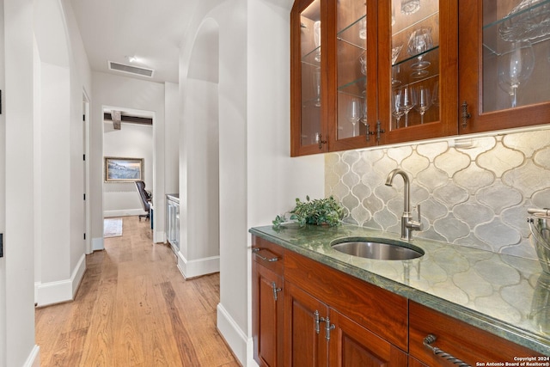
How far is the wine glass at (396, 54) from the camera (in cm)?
118.3
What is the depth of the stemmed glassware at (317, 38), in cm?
161.4
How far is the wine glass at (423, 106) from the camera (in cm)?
110.5
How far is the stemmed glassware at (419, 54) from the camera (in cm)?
111.9
